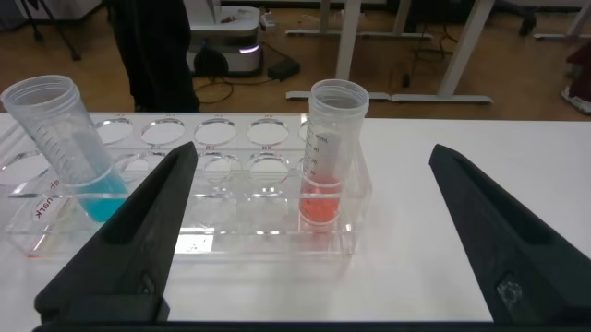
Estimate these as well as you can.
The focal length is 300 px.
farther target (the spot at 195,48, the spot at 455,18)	The spot at 455,18.
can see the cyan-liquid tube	YES.
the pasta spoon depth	Not in this picture.
